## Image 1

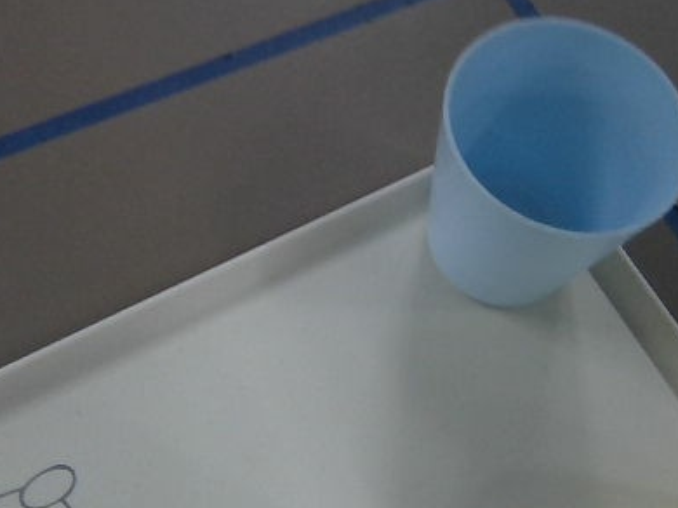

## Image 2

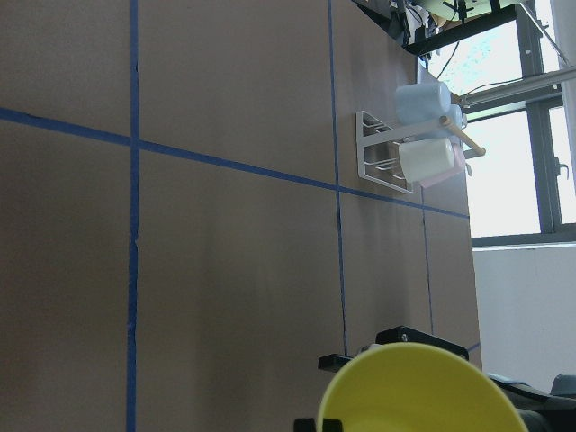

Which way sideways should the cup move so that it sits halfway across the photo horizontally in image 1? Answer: left
